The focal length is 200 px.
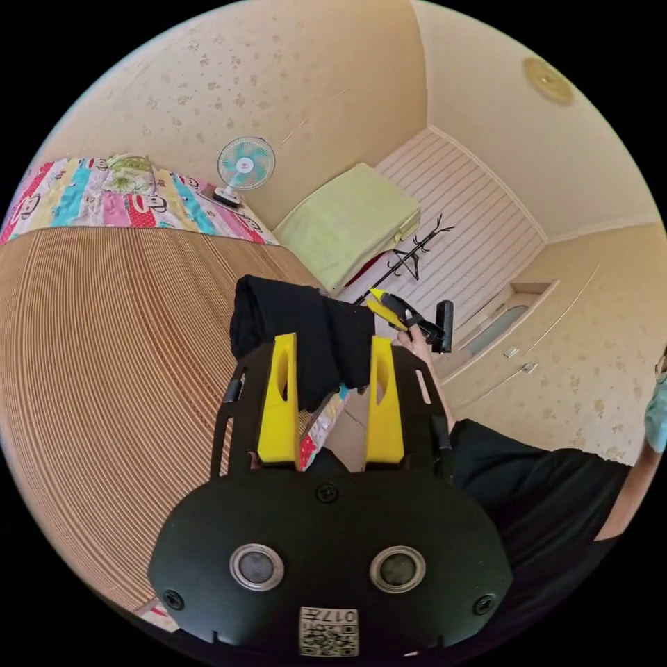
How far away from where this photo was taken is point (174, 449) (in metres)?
0.224

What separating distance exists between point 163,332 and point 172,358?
0.067m

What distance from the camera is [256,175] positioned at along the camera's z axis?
0.888 metres

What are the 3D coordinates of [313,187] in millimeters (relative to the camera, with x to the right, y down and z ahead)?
(-233, -1535, 1618)

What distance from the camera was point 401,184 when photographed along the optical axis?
176.3 centimetres

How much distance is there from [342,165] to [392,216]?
0.748 metres

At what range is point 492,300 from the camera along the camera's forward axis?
1.858 metres

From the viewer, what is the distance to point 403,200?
1.592 m

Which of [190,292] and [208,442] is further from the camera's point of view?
[190,292]

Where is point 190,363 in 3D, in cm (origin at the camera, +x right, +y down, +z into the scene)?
(-30.2, 4.5, 34.1)

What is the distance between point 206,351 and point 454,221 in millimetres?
2532

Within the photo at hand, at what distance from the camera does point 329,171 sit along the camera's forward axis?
151.9cm

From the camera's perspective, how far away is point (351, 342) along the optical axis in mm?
712

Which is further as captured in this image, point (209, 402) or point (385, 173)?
point (385, 173)

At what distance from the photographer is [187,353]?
345 millimetres

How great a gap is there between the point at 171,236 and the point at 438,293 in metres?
2.404

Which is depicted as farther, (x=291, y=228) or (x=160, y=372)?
(x=291, y=228)
